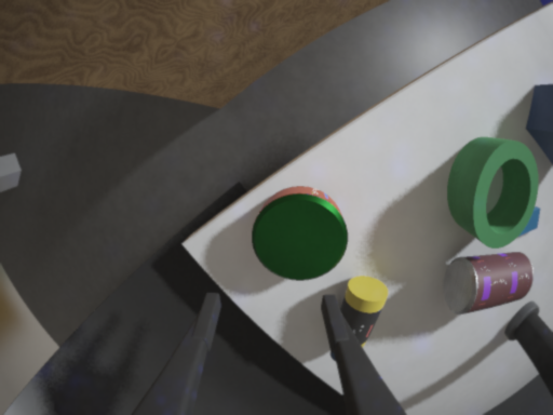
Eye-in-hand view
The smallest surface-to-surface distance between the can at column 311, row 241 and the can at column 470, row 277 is 140 millimeters.
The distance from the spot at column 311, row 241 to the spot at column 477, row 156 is 176 millimeters.
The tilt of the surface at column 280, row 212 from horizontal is 0 degrees.
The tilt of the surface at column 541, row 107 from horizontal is 90 degrees.
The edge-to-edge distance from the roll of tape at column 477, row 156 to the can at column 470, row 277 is 20 millimeters.
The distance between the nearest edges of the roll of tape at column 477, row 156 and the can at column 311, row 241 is 119 millimeters.
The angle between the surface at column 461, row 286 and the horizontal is 90 degrees.
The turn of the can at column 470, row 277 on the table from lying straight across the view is 0 degrees.
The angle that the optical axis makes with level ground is 71 degrees.
